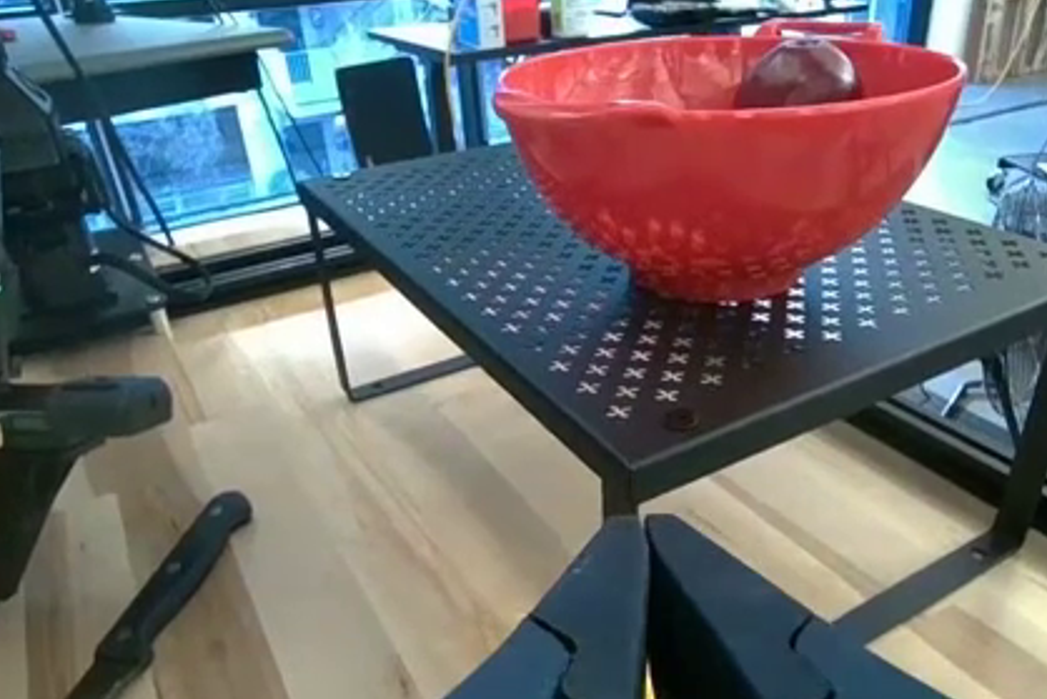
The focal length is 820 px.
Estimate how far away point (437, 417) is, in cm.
48.6
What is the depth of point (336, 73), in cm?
328.4
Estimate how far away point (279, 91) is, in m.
3.423
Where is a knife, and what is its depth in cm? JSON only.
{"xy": [123, 655], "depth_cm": 32.2}
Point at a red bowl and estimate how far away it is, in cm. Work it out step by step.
Location: (720, 191)
Endpoints: (527, 169), (920, 169)
Span in pixels = 920 − 527 = 393 px
True span ≈ 11.6 cm
Depth = focal length × true span / span in pixels = 820 × 11.6 / 393 = 24.2 cm
